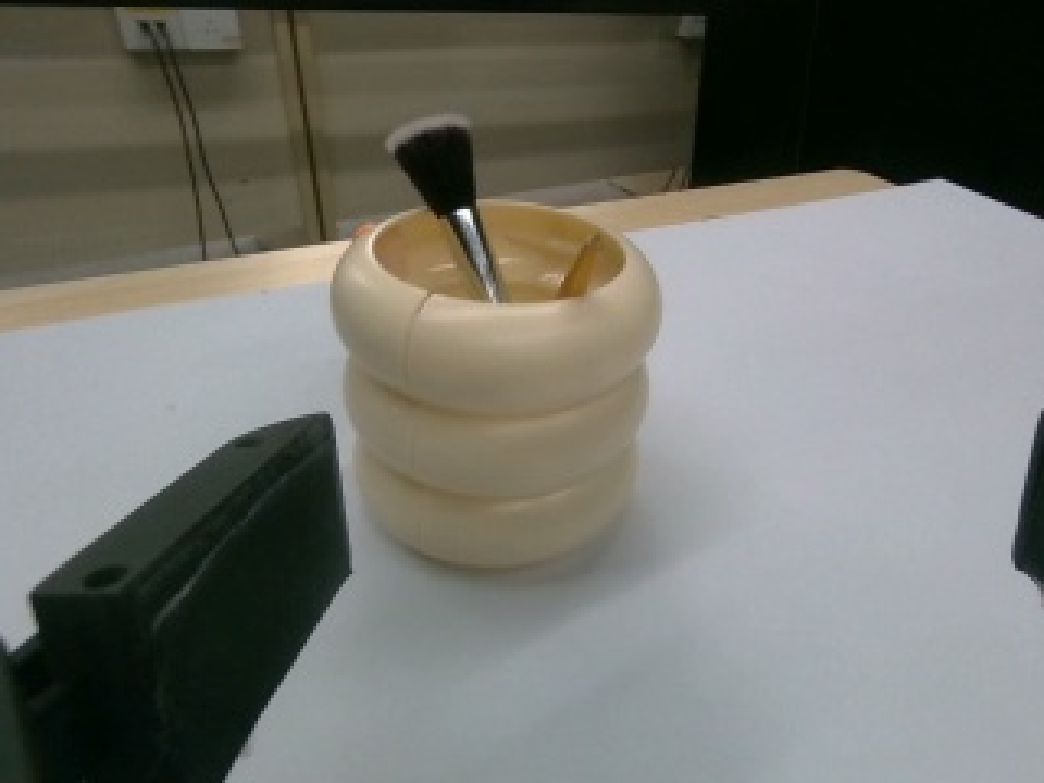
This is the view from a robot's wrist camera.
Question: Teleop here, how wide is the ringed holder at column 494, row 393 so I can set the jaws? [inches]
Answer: Just about 3.6 in.

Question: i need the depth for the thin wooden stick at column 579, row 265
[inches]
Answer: That's 9.6 in.

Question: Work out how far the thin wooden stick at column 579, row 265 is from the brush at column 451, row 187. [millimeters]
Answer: It's about 49 mm.

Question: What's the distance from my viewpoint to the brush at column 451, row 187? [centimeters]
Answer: I'd estimate 23.1 cm.

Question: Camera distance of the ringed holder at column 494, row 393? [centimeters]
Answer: It's roughly 19.2 cm from the lens.

